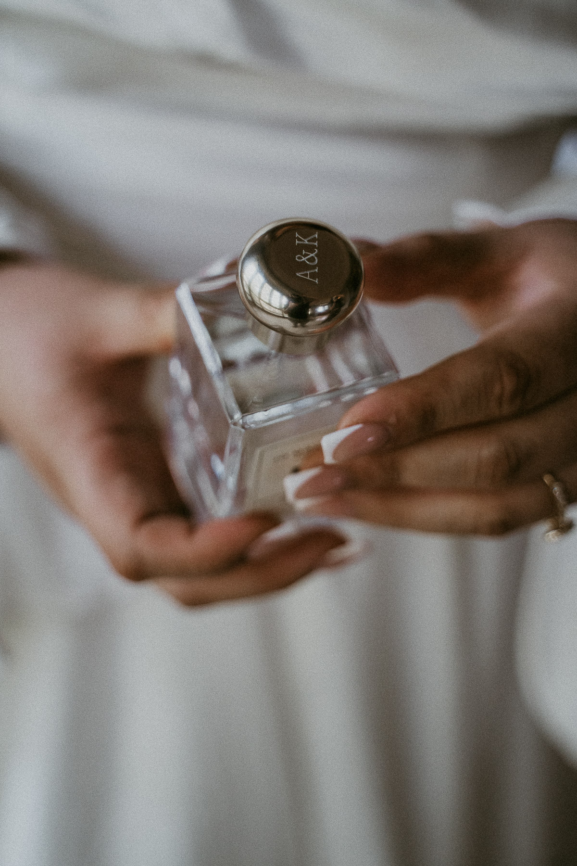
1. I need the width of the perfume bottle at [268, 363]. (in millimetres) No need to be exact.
Approx. 51 mm
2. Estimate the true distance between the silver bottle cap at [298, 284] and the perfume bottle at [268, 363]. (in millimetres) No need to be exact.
Approx. 48 mm
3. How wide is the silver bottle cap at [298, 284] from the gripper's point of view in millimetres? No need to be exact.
Approx. 28 mm
